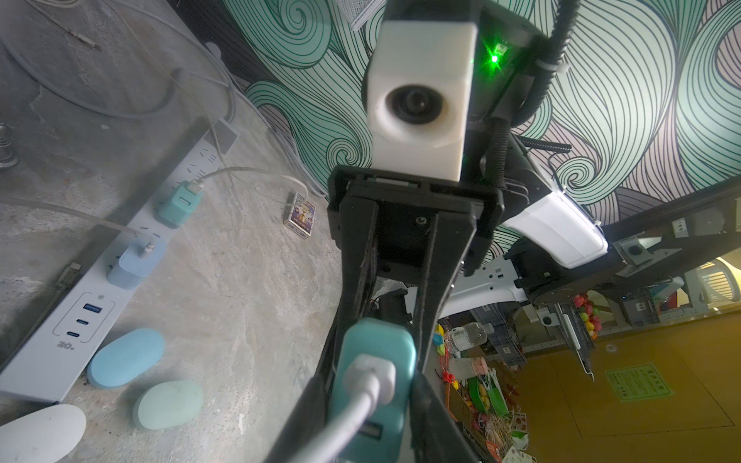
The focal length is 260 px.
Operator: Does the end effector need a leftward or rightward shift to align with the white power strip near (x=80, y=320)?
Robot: left
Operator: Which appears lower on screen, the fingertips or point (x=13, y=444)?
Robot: point (x=13, y=444)
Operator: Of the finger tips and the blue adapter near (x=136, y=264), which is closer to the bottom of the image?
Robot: the finger tips
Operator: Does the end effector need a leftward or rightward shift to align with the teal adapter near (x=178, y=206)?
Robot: left
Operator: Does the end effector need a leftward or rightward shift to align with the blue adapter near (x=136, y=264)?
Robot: left
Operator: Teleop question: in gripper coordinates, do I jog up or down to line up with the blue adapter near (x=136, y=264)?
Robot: down
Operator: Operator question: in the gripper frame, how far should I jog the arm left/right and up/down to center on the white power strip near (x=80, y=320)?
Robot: left by 261 millimetres / down by 83 millimetres
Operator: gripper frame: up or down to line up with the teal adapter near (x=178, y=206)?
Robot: down
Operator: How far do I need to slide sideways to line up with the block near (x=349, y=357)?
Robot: left by 6 millimetres
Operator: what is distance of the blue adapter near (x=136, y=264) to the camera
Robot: 252 millimetres
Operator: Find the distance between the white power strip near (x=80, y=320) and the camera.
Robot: 237 millimetres
